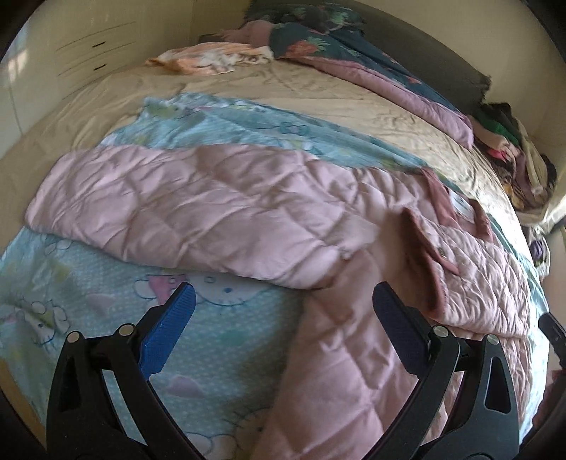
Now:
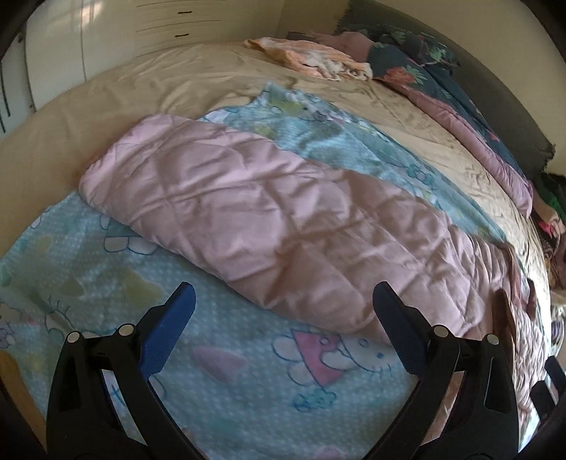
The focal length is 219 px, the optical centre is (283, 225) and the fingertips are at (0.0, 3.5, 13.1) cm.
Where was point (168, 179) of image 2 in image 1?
[70, 194]
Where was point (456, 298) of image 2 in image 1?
[305, 222]
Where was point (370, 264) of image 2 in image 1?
[186, 208]
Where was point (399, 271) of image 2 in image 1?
[216, 209]
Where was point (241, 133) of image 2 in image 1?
[115, 147]
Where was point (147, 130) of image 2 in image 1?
[60, 166]
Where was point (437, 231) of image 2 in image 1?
[279, 168]
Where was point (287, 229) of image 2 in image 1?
[137, 203]
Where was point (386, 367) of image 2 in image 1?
[237, 301]
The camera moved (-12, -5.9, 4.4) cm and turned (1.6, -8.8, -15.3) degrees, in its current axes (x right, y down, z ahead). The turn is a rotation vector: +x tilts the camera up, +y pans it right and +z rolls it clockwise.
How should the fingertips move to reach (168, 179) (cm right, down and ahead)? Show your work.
Match in image 1: (70, 194)
Lens distortion: too large to triangulate
Depth by eye ≈ 16.9 cm
Right of the camera ≈ -10.1 cm
Down from the camera ≈ -4.1 cm
From the fingertips = (right, down, depth) - fingertips = (-10.1, -4.1, 16.9) - (0.0, 3.5, 13.1) = (-10.1, -7.6, 3.8) cm
Is that point where the fingertips would close? no
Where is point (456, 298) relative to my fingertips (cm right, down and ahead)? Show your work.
Match in image 1: (305, 222)
Lens distortion: too large to triangulate
Depth by eye ≈ 15.6 cm
Right of the camera ≈ 17.1 cm
Down from the camera ≈ 7.2 cm
From the fingertips = (right, down, depth) - fingertips = (17.1, 7.2, 15.6) - (0.0, 3.5, 13.1) = (17.1, 3.7, 2.5) cm
Is that point where the fingertips would close? no
